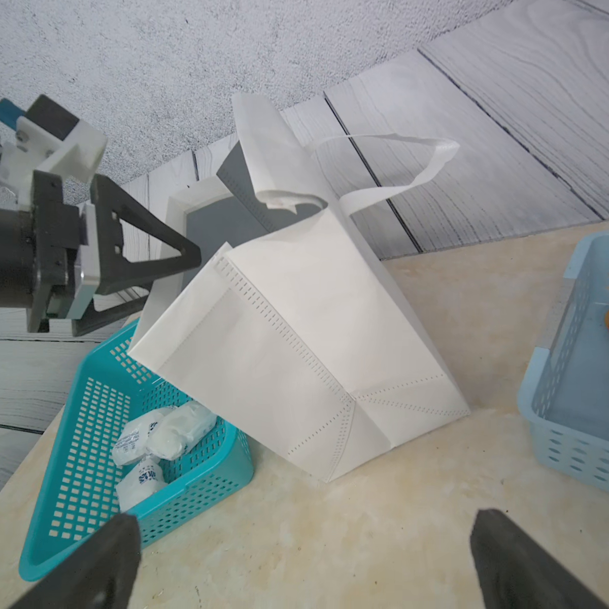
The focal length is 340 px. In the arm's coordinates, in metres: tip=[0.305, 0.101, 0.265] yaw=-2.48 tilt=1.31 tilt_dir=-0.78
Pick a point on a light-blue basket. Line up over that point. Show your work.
Light-blue basket: pixel (582, 448)
Where the gripper would land: below the picture
Error right in the picture ≈ 0.127 m
Error up in the picture ≈ 0.081 m
Picture right, in the arm's axes = (cos(yaw), sin(yaw)) = (cos(-2.48), sin(-2.48)) = (-0.789, -0.614)
Picture up, in the arm's axes = (-sin(yaw), cos(yaw)) = (0.614, -0.789)
Move = error right × picture right + error up × picture up = 0.127 × (-0.789, -0.614) + 0.081 × (0.614, -0.789) = (-0.050, -0.142) m
New position = tip + move = (0.305, 0.101) + (-0.050, -0.142) = (0.255, -0.041) m
Distance to move = √((-0.050)² + (-0.142)²) = 0.151 m
Lined up before the move (within 0.02 m)? 0.151 ≥ 0.02, so no
